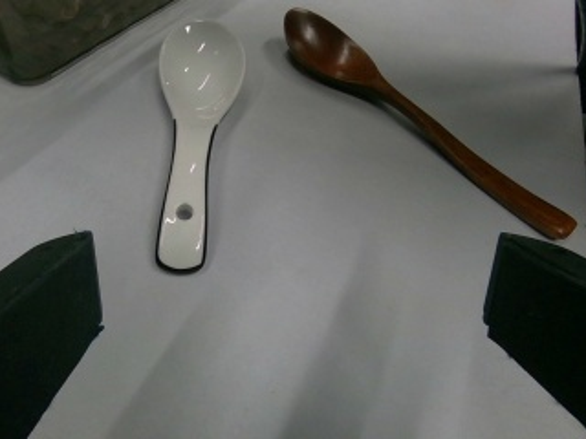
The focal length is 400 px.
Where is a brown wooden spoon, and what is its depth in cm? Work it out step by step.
Pixel: (418, 110)
Edge pixels: (284, 23), (573, 229)
Size in the image = √((573 - 284)² + (229 - 23)²) = 355 px
Real size ≈ 17.6 cm
Distance = focal length · real size / size in the image = 400 · 17.6 / 355 = 19.8 cm
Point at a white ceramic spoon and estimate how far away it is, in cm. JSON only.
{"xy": [184, 156], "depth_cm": 15.5}
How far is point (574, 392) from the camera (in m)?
0.065
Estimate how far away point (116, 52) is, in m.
0.213
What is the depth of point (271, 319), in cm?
13.4
